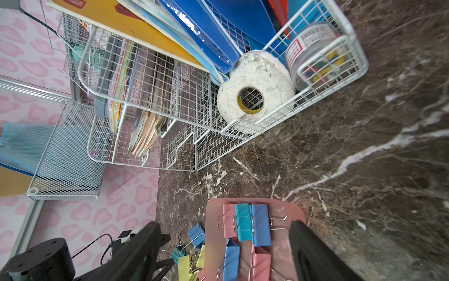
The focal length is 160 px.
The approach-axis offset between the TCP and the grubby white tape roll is 16.2 centimetres.
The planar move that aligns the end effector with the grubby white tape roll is 4.9 centimetres to the right and 5.3 centimetres up.
